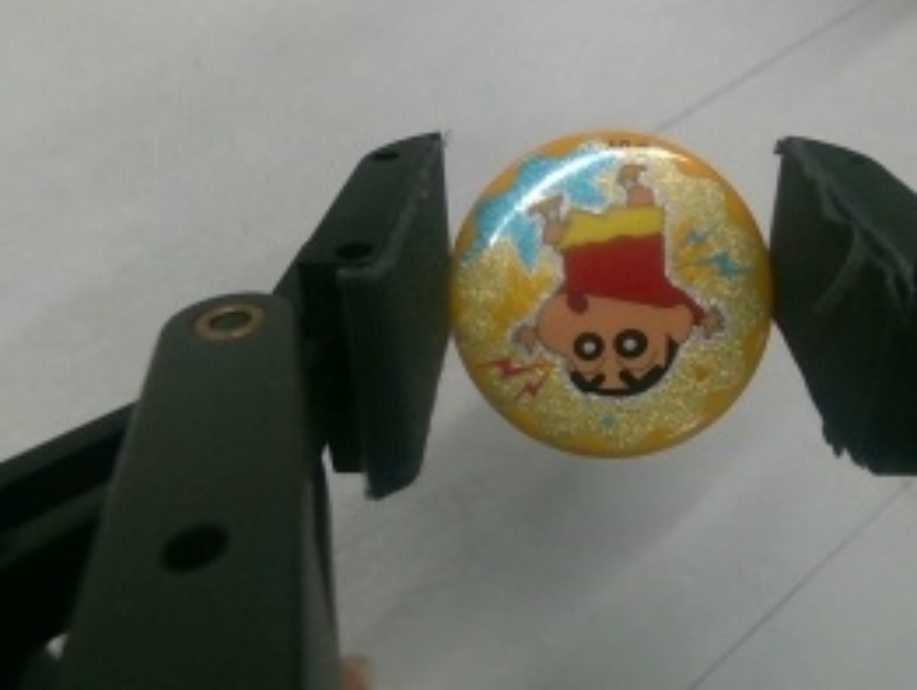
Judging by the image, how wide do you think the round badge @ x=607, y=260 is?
Just about 4.0 cm.
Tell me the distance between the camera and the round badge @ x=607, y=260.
I'd estimate 9.2 cm.
